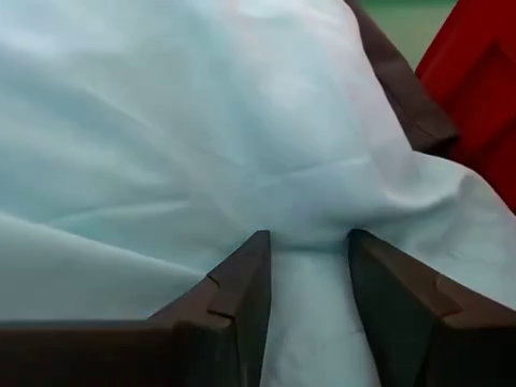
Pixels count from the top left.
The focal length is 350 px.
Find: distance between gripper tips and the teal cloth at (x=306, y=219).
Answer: 1.1 centimeters
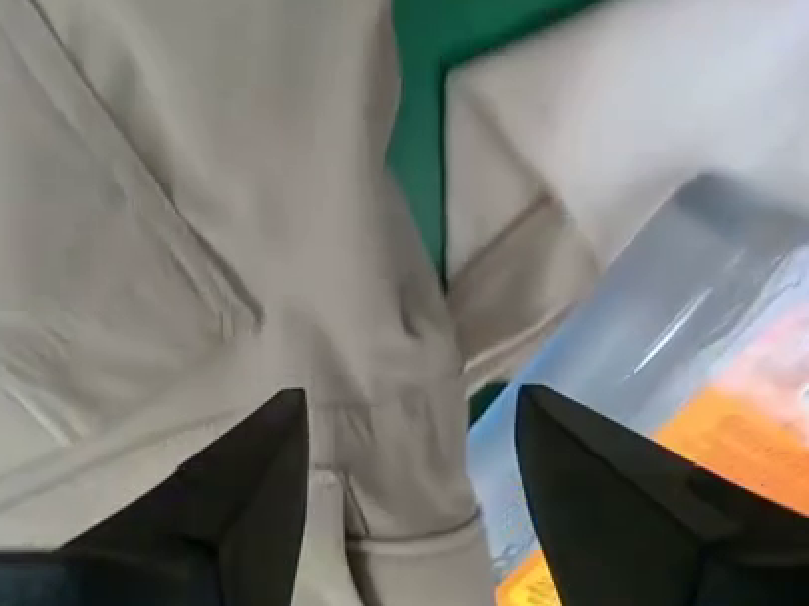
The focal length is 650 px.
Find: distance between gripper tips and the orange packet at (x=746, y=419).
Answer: 9.2 centimeters
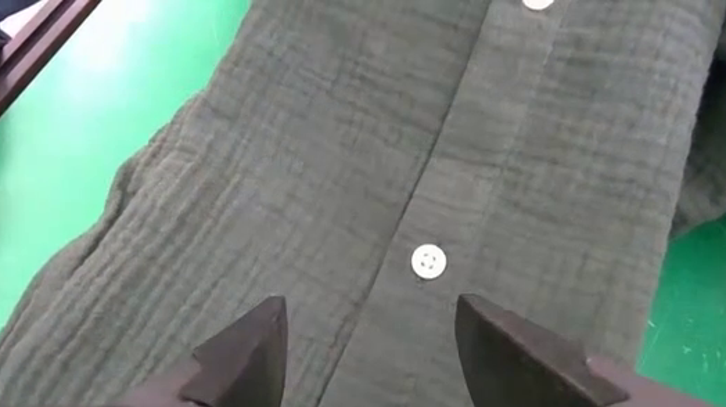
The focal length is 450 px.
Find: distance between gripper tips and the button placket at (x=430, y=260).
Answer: 4.3 centimeters
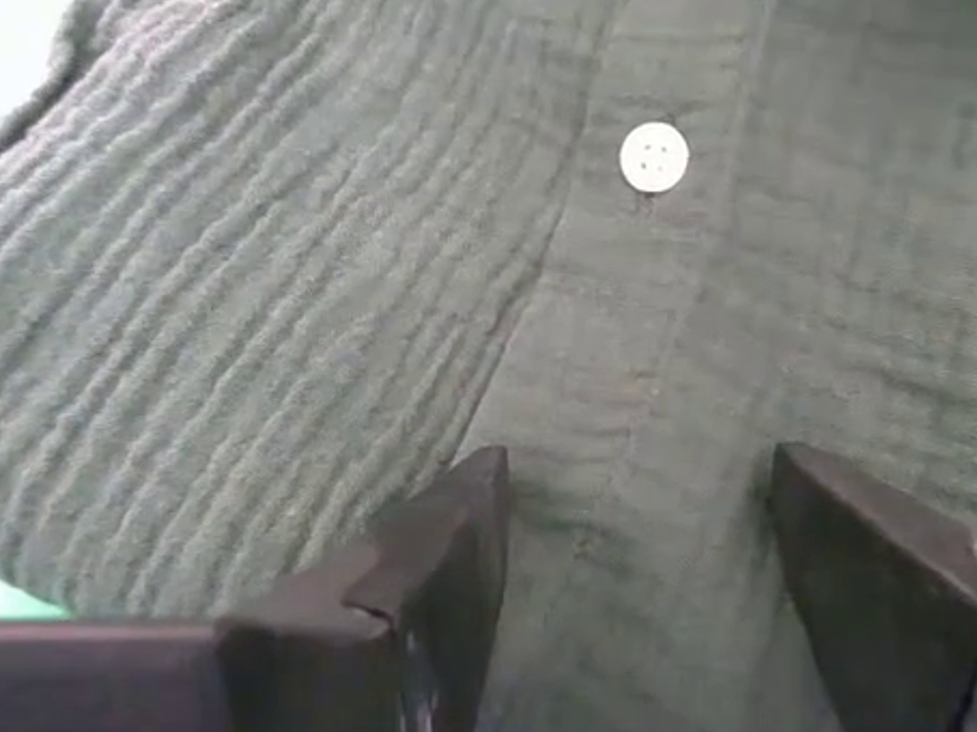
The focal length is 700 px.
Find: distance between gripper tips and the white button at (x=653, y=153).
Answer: 5.6 centimeters
